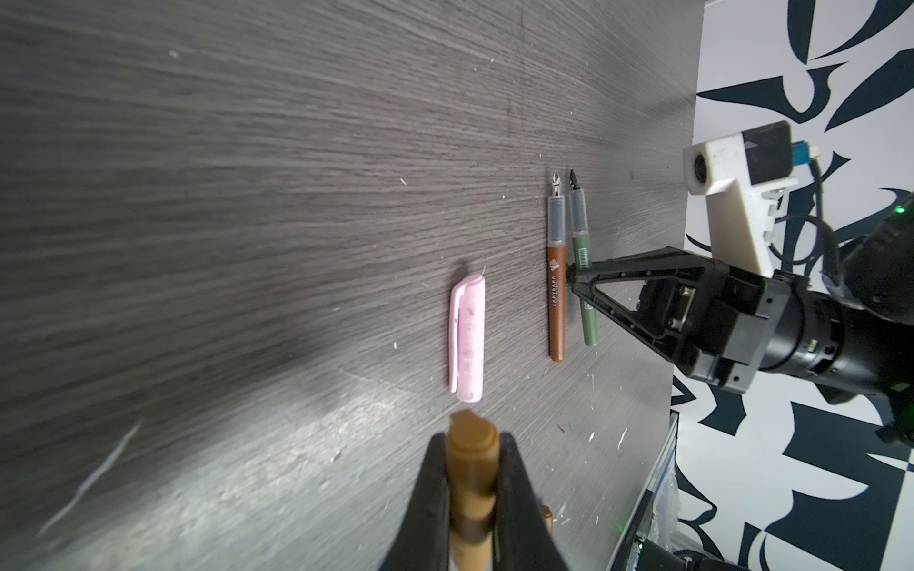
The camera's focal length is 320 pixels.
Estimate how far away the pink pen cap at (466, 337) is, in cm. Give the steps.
True size ~ 1.7 cm
Edge pixels: (448, 337), (484, 338)
Size in the image = sqrt((484 - 448)**2 + (338 - 337)**2) = 36 px
Distance from the camera = focal length * true size / size in the image = 320 * 1.7 / 36 = 15.1 cm
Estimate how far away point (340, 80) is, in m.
0.106
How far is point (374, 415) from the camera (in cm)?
12.9
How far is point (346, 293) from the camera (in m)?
0.115
